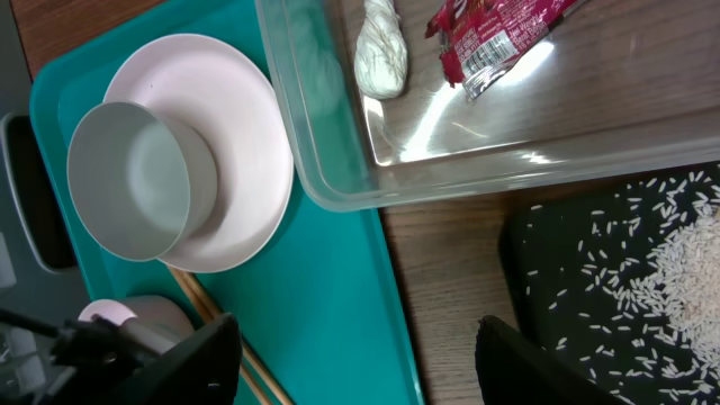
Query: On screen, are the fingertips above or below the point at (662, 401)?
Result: above
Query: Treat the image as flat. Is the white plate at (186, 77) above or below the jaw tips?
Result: above
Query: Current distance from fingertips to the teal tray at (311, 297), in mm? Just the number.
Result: 211
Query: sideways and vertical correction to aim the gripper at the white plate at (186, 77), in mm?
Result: left: 141, up: 40
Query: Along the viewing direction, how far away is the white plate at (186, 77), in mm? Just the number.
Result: 297
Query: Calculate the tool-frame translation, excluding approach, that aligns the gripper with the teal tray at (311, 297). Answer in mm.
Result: left: 38, down: 124
